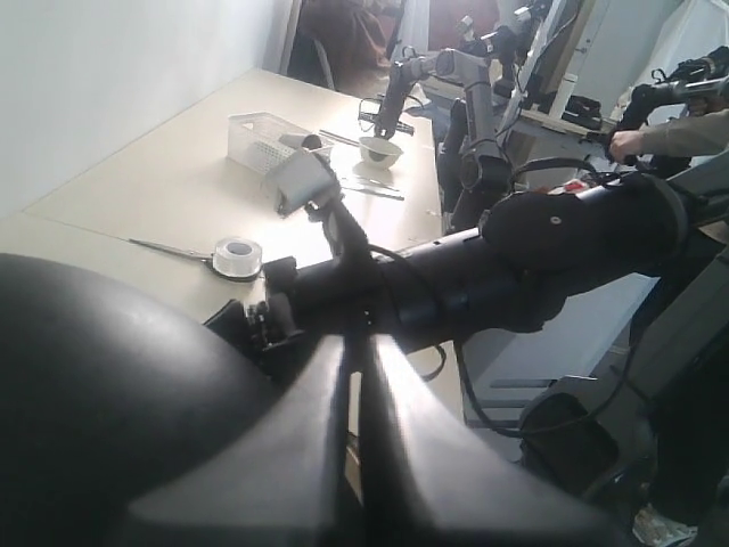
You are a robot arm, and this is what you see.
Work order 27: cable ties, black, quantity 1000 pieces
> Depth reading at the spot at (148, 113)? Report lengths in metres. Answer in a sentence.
I'd say 1.101m.
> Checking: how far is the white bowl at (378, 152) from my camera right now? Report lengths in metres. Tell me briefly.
Roughly 1.283m from the viewpoint.
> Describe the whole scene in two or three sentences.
The view is tilted and looks along a pale table next to a white wall, with black robot arms reaching over it. A roll of tape, a perforated white basket, a bowl and some thin utensils sit on the table. On the right, a person's hand is holding part of the dark equipment.
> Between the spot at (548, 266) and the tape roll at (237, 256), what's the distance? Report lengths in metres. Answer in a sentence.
The distance is about 0.482m.
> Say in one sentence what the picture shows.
Black robot arms reach over a pale tabletop holding a roll of tape, a white basket and a bowl.
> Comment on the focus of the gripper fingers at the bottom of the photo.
Blurry and out of focus
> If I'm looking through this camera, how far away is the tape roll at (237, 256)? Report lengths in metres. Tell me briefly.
Looks like 0.767m.
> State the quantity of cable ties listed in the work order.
1000 pieces
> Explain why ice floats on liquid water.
Ice floats because water expands as it freezes, making ice less dense than liquid water.
